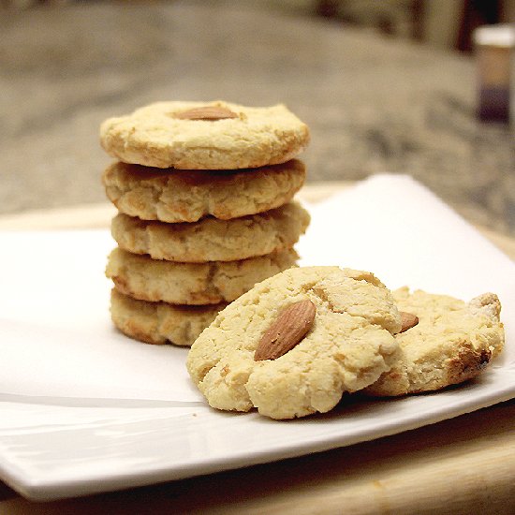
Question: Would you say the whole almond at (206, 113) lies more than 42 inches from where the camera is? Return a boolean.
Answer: false

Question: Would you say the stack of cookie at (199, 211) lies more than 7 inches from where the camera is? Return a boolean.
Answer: true

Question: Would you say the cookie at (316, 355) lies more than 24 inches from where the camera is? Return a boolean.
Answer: false

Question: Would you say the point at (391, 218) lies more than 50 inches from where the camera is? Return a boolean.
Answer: false

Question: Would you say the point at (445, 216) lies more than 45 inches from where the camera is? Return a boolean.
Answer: false

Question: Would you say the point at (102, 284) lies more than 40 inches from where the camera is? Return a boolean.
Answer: false

